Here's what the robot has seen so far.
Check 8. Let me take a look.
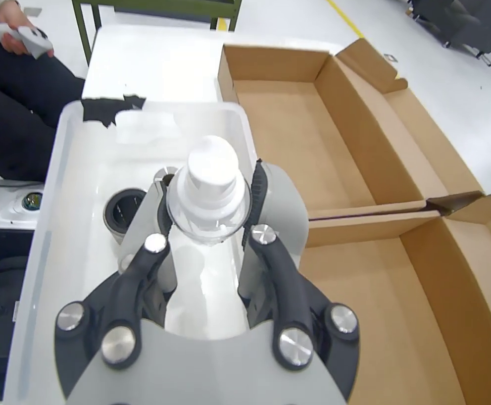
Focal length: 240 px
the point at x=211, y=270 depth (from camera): 28.0 cm
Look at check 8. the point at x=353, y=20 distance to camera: 219.9 cm
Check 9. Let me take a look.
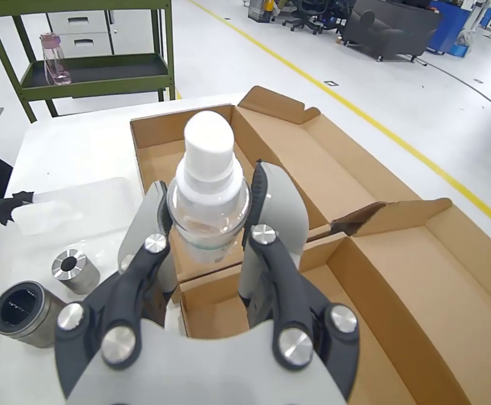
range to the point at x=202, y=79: 195.9 cm
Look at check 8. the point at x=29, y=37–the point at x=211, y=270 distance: 62.0 cm
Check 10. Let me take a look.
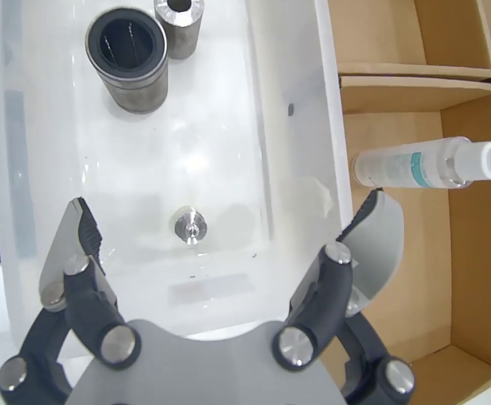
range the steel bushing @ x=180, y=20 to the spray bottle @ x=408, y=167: 21.7 cm
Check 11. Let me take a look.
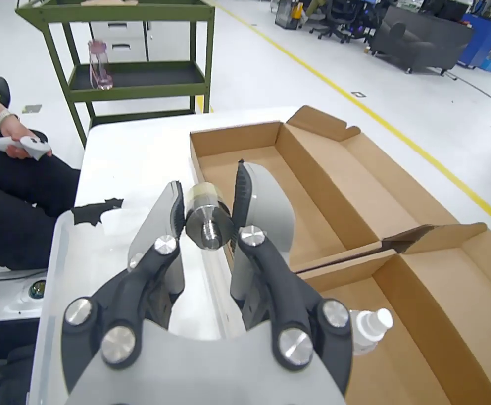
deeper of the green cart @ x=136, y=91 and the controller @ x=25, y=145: the green cart
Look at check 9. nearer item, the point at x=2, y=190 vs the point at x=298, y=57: the point at x=2, y=190
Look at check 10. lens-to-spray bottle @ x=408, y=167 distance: 20.5 cm
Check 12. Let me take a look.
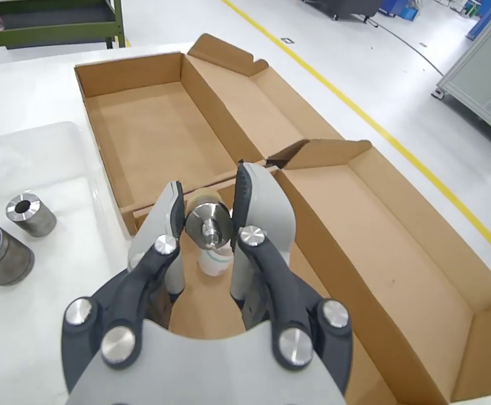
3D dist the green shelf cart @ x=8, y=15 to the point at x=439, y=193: 238.5 cm
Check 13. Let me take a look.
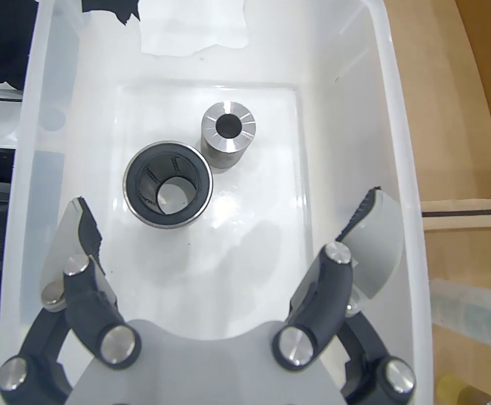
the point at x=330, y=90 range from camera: 18.7 cm
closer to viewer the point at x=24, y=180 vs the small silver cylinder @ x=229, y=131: the point at x=24, y=180
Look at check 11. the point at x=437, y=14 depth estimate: 245.2 cm
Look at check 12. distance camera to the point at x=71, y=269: 27.6 cm
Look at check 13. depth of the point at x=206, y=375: 5.5 cm
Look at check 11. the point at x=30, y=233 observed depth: 49.6 cm
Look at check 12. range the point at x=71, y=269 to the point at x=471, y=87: 262.0 cm
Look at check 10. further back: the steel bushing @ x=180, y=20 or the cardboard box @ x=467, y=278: the cardboard box
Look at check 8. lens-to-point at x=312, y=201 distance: 35.2 cm
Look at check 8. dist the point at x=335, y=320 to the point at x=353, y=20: 297.1 cm
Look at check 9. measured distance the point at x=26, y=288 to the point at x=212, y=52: 277.3 cm
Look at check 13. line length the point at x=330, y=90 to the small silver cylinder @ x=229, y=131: 9.0 cm
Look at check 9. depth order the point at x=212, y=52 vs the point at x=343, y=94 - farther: the point at x=212, y=52
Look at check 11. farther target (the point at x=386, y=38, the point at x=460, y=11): the point at x=386, y=38
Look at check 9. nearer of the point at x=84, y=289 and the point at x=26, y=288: the point at x=26, y=288
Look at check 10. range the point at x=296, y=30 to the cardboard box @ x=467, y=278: 35.2 cm
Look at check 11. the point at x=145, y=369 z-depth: 5.4 cm
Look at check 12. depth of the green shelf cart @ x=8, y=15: 80.1 cm
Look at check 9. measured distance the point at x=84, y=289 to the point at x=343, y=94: 234.4 cm
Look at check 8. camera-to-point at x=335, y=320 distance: 7.3 cm
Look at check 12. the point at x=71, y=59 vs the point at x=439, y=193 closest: the point at x=71, y=59
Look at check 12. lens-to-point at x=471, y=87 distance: 176.9 cm
